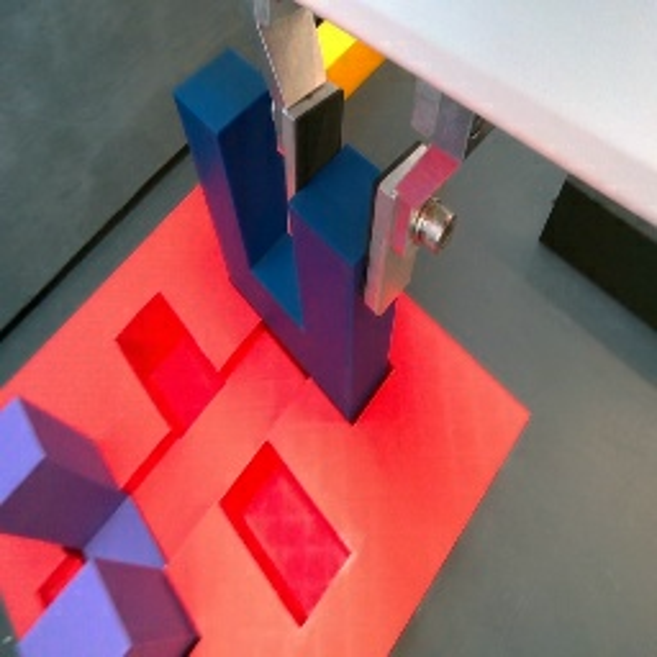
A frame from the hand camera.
[request] How far is point (281, 558) to point (334, 414)?
A. 7.5 cm B. 25.6 cm C. 13.8 cm D. 47.5 cm
[reply] A
[request] Tell me the distance from the viewpoint to point (37, 62).
A. 30.7 cm B. 11.0 cm C. 18.4 cm
[reply] A
[request] How far is point (37, 62) to point (491, 316)?
A. 14.1 cm B. 36.9 cm C. 8.7 cm D. 22.8 cm
[reply] B
[request] Which is farther out, point (329, 255) or point (491, 316)?
A. point (329, 255) B. point (491, 316)
[reply] B
[request] what's the real distance point (329, 255) to point (275, 352)
A. 11.4 cm B. 6.4 cm C. 3.7 cm D. 2.1 cm
[reply] A
[request] From where this photo was taken, how far away is point (334, 414)?
A. 163.6 cm B. 21.2 cm C. 82.8 cm D. 41.9 cm
[reply] B
[request] What's the depth of point (275, 352) in this frame?
A. 44.4 cm B. 12.9 cm C. 23.9 cm D. 82.4 cm
[reply] C
